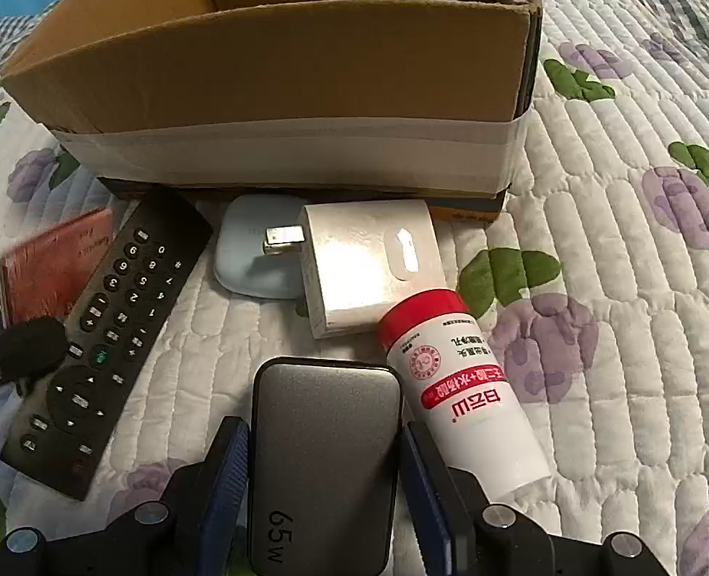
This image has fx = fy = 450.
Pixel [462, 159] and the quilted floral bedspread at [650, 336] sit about 9.8 centimeters from each other.
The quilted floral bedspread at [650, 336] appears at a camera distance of 14.3 centimeters.
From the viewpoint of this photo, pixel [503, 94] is 12.2 centimeters away.
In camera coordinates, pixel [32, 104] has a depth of 14.9 centimeters.
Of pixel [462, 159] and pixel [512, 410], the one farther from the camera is pixel [462, 159].
